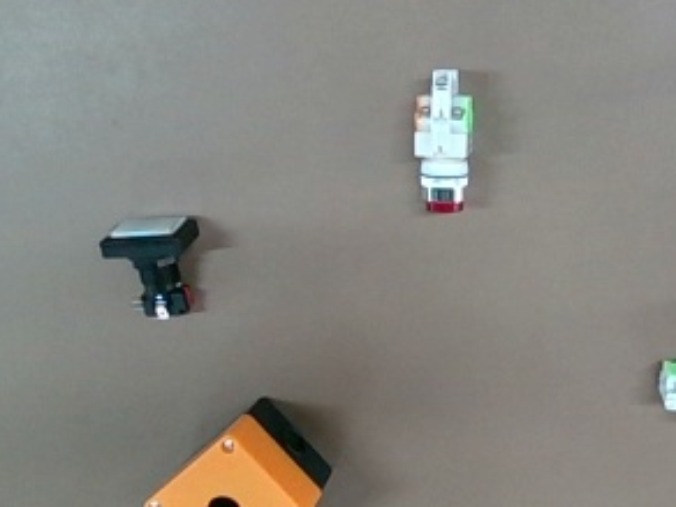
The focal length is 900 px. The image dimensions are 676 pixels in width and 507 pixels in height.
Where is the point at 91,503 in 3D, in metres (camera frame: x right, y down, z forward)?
(-0.166, 0.172, 0.661)

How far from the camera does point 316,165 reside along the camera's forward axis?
569 mm

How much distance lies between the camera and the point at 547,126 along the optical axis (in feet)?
1.732

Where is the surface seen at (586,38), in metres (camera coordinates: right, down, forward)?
(0.146, -0.127, 0.511)

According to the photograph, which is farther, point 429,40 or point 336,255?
point 336,255

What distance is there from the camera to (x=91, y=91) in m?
0.593

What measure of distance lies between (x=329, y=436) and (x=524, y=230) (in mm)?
191

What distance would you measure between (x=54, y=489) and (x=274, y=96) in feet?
1.044

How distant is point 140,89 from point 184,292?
0.427 ft

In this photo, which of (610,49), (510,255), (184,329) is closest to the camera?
(610,49)

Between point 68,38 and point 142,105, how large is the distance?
0.197 ft

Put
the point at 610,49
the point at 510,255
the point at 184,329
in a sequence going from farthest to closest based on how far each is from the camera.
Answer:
the point at 184,329 → the point at 510,255 → the point at 610,49

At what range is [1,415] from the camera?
662 mm

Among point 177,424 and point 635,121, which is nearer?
point 635,121

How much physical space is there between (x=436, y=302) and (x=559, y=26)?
186mm

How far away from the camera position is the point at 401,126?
1.805ft

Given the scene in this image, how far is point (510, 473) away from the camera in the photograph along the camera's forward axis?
583 mm

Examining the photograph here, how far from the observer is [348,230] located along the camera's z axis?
0.573 m

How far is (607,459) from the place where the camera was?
0.565 m

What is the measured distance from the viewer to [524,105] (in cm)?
52.8

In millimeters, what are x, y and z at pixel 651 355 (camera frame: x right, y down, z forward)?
(197, 65, 543)

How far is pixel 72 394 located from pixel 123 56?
23.0 centimetres
